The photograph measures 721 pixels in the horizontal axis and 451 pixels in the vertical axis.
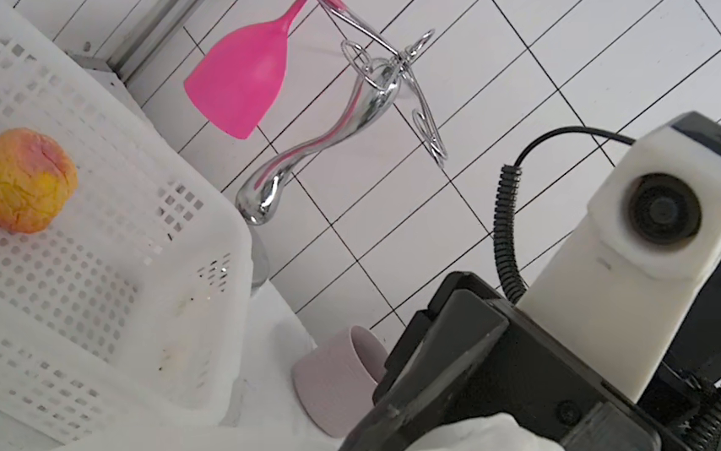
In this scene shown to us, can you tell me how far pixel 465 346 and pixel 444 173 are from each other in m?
0.576

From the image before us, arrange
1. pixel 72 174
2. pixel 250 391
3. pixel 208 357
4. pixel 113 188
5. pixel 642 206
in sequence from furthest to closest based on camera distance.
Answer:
pixel 250 391 → pixel 113 188 → pixel 72 174 → pixel 208 357 → pixel 642 206

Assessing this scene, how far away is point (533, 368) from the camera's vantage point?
187 mm

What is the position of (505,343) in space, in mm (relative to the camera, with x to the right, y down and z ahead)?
(50, 38, 193)

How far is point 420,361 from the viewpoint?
17.1 cm

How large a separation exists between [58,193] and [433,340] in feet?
1.229

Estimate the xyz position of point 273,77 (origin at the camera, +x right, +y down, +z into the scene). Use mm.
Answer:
(-87, -141, 598)

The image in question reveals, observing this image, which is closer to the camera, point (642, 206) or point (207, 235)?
point (642, 206)

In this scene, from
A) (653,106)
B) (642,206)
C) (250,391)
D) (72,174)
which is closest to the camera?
(642,206)

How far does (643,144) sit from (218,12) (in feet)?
2.314

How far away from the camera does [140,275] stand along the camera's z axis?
1.760 ft

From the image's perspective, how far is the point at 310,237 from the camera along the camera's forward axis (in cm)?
79.1

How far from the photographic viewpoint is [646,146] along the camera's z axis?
0.552 feet

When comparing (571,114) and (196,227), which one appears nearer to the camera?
(196,227)

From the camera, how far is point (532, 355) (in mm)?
187

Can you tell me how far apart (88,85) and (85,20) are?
0.271m

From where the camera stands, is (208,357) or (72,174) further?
(72,174)

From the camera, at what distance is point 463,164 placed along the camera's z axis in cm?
72.8

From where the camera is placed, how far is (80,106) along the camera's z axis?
1.600 ft

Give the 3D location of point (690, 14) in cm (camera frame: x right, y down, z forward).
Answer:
(37.0, -21.9, 64.5)

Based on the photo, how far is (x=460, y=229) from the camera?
0.740 meters

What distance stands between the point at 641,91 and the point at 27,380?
660 mm

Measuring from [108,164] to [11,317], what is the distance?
238mm
